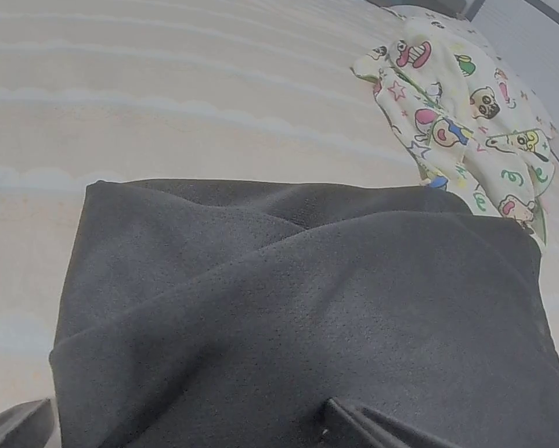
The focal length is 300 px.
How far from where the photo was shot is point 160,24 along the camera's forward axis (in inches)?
10.30

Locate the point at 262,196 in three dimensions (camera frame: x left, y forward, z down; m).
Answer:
(0.009, 0.156, -0.014)

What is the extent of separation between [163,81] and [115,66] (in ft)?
0.132

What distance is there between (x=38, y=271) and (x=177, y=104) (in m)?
0.141

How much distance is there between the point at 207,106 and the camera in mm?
199

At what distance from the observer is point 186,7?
0.318 metres

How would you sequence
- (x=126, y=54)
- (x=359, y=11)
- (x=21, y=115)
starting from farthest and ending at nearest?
(x=359, y=11) → (x=126, y=54) → (x=21, y=115)

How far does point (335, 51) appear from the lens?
40.4cm

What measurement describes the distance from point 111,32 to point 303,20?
13.65 inches

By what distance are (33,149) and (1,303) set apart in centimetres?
8.7

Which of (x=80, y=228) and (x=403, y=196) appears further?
(x=403, y=196)

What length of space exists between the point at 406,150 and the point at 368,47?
1.046 ft

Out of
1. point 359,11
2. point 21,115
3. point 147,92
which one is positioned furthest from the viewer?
point 359,11

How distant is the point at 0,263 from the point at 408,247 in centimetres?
18.1

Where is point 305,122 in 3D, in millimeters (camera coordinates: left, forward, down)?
(-23, 240, -79)

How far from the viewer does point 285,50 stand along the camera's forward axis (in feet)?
1.083

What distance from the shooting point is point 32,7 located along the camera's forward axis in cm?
21.0

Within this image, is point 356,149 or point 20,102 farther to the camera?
point 356,149

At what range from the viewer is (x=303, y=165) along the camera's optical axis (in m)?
0.203

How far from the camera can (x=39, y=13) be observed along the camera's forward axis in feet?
0.674

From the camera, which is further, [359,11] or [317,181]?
[359,11]

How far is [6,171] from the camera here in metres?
0.106

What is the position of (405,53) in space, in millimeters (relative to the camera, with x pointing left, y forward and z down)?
(-170, 365, -214)
